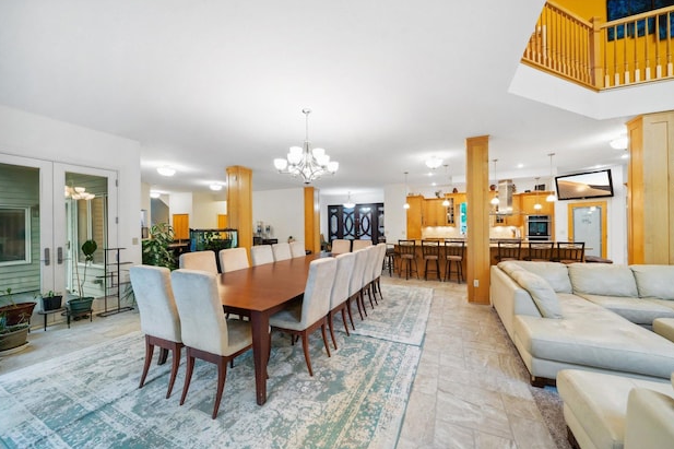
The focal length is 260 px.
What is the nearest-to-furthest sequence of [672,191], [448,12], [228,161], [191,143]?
[448,12] → [672,191] → [191,143] → [228,161]

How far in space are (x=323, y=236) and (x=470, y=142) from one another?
806cm

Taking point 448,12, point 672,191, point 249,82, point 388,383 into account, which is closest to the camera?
point 448,12

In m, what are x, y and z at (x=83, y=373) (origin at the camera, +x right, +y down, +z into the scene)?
(-2.15, 1.26, 2.21)

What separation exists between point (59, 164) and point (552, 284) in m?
6.43

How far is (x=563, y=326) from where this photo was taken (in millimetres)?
2032

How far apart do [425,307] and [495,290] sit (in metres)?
0.97

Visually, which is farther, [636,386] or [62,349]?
[62,349]

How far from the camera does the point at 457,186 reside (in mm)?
8148

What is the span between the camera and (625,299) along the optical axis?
2.70 meters

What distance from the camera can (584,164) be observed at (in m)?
5.79

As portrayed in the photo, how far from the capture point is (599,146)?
4449 millimetres

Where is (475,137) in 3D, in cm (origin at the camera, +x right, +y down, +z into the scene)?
(217, -136, 396)

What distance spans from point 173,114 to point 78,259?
250cm

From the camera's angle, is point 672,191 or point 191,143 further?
point 191,143

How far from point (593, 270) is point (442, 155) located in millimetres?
2958

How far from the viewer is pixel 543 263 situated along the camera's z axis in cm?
326

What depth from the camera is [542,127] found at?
356 centimetres

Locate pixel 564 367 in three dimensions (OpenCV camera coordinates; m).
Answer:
(1.66, 1.05, 1.85)

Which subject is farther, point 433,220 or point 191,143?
point 433,220

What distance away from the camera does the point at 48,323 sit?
329 cm

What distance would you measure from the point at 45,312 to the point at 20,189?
5.02ft

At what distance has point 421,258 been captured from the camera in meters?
5.93
